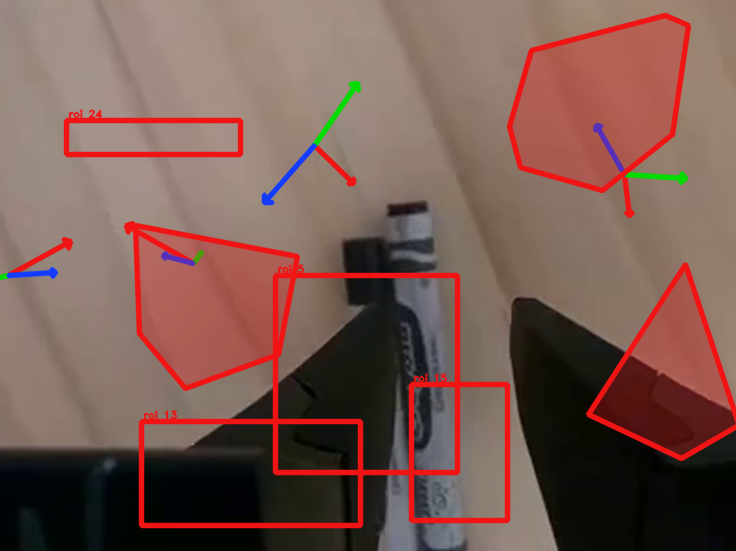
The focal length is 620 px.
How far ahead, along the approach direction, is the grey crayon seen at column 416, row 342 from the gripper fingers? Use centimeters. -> 1.0 centimeters
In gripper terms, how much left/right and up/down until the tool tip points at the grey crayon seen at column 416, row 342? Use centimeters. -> left 0.7 centimeters and down 1.1 centimeters
